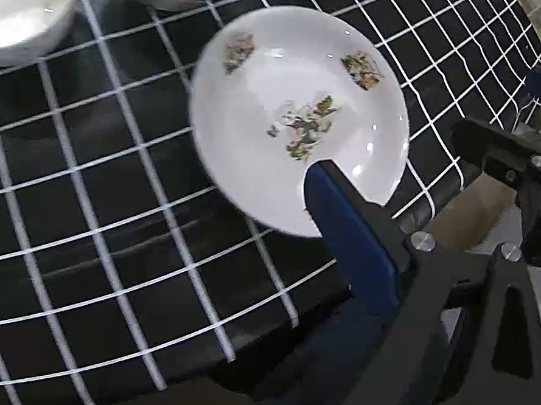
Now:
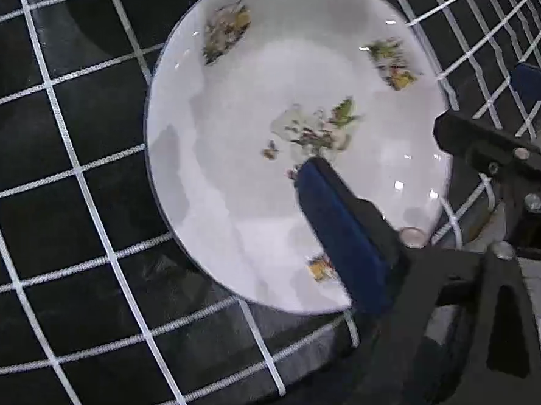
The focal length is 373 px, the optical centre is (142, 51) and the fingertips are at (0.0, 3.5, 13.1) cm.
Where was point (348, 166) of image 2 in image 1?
[330, 142]
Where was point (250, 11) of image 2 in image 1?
[255, 38]
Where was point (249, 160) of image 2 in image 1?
[258, 138]
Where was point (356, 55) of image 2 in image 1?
[335, 66]
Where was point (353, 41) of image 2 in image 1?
[332, 56]
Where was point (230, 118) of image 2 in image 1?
[244, 110]
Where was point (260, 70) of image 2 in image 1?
[264, 78]
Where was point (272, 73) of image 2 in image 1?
[273, 79]
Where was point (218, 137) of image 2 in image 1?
[237, 123]
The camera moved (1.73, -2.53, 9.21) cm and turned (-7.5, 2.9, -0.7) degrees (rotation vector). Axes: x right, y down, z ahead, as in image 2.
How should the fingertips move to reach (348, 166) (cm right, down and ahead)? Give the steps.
Same point in image 1: (330, 142)
Lens distortion: significant, but it mostly cancels in the depth
Without the rotation = (330, 142) rotated by (7.5, -2.9, 0.7) degrees = (302, 92)
Parallax in y = 92 - 166 = -74 px
Pixels from centre = 92 - 51 = 41 px
Depth = (focal length × move down - pixels from centre × move ahead) / parallax = (373 × (-2.53) - 41 × 9.21) / (-74) = (-943.69 - 377.61) / (-74) = -1321.3 / (-74) = 17.9 cm
Right of the camera ≈ 11.6 cm
Down from the camera ≈ 6.5 cm
Offset = (right, down, depth) - fingertips = (11.6, 6.5, 17.9) - (0.0, 3.5, 13.1) = (11.6, 3.0, 4.8) cm
Between the fingers? no
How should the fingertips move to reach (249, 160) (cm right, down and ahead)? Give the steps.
Same point in image 1: (258, 138)
Lens distortion: small
Without the rotation = (258, 138) rotated by (7.5, -2.9, 0.7) degrees = (235, 88)
Parallax in y = 88 - 160 = -72 px
Pixels from centre = 88 - 51 = 37 px
Depth = (focal length × move down - pixels from centre × move ahead) / parallax = (373 × (-2.53) - 37 × 9.21) / (-72) = (-943.69 - 340.77) / (-72) = -1284.46 / (-72) = 17.8 cm
Right of the camera ≈ 5.4 cm
Down from the camera ≈ 5.6 cm
Offset = (right, down, depth) - fingertips = (5.4, 5.6, 17.8) - (0.0, 3.5, 13.1) = (5.4, 2.1, 4.7) cm
Between the fingers? no
